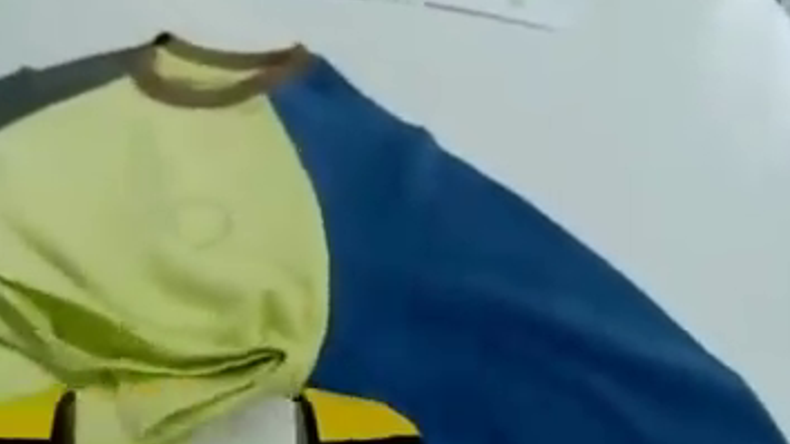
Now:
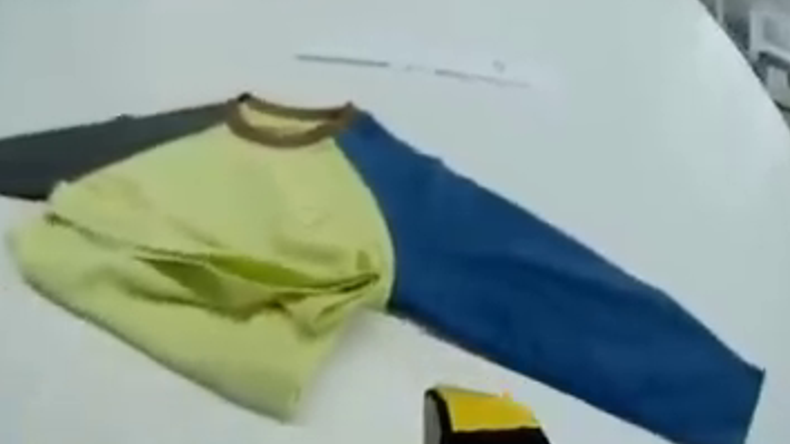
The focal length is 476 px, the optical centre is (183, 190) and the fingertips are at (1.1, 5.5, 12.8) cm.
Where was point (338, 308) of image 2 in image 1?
[200, 411]
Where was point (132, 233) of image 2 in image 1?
out of view
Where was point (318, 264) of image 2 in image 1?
[201, 306]
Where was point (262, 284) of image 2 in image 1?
[84, 352]
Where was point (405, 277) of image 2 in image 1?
[341, 339]
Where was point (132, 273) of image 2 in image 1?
out of view
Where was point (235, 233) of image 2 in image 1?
[95, 246]
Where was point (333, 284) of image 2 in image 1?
[202, 364]
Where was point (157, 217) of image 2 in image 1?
out of view
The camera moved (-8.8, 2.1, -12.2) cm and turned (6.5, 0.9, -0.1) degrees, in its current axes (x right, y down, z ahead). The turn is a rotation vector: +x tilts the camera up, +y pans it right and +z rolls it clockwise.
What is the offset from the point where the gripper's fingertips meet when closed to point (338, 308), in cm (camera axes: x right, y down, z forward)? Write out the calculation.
Same point in image 1: (200, 411)
Lens distortion: noticeable, but triangulation still works here
Corrected for the turn = (200, 411) rotated by (-6.5, -0.9, 0.1) degrees = (193, 481)
Shift in y = 481 - 308 = 173 px
Pixels from centre = 481 - 190 = 291 px
Depth = (focal length × move down - pixels from centre × move ahead) / shift = (476 × 2.1 - 291 × (-12.2)) / 173 = (999.6 - (-3550.2)) / 173 = 4549.8 / 173 = 26.3 cm
Right of the camera ≈ 9.1 cm
Down from the camera ≈ 7.0 cm
From the fingertips = (right, down, depth) - fingertips = (9.1, 7.0, 26.3) - (1.1, 5.5, 12.8) = (8.0, 1.5, 13.5) cm
Is that point where the fingertips would close? no
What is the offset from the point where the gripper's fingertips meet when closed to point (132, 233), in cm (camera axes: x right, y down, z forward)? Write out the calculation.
Same point in image 1: out of view, so can't triangulate
Depth by eye ≈ 38.4 cm
Right of the camera = (x - centre x) × depth / focal length = (132 - 183) × 38.4 / 476 = -4.1 cm
Down from the camera = (y - centre y) × depth / focal length = (233 - 190) × 38.4 / 476 = 3.5 cm
From the fingertips = (right, down, depth) - fingertips = (-4.1, 3.5, 38.4) - (1.1, 5.5, 12.8) = (-5.2, -2.0, 25.6) cm
Is that point where the fingertips would close? no
